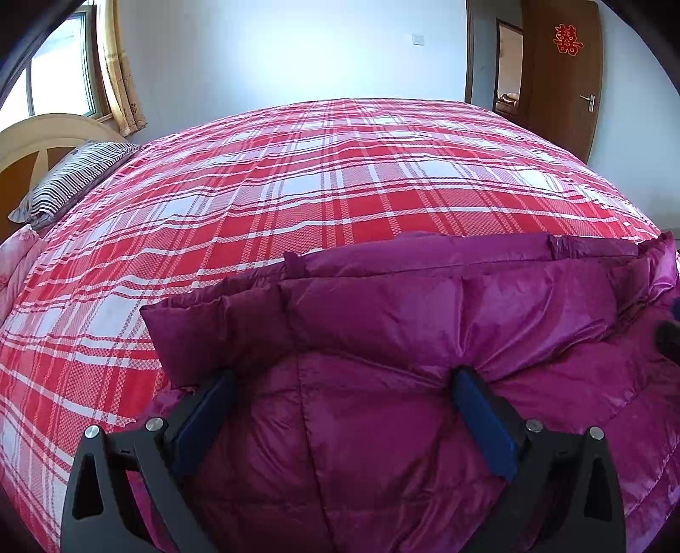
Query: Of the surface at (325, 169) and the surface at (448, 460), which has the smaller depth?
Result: The surface at (448, 460).
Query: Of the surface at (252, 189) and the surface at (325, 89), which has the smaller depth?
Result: The surface at (252, 189).
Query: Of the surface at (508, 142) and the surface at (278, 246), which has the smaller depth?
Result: The surface at (278, 246).
